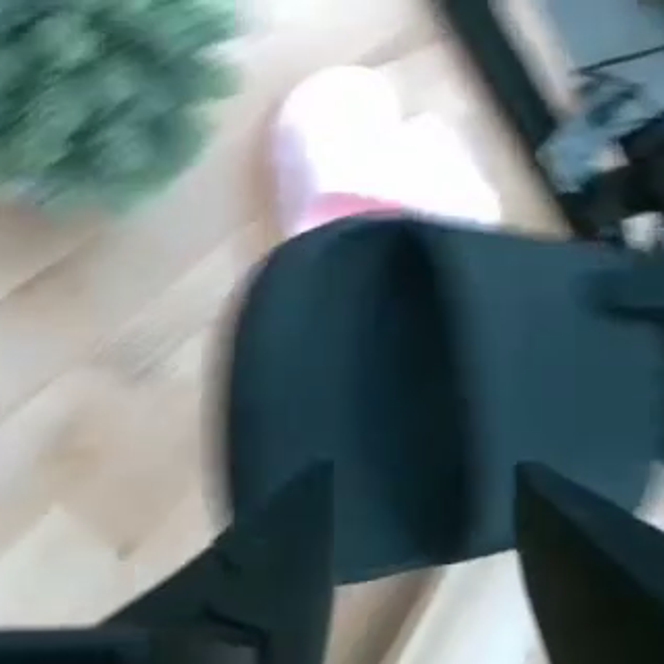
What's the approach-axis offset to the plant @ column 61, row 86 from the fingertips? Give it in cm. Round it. about 19 cm
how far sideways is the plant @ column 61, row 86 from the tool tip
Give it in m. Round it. left: 0.13 m
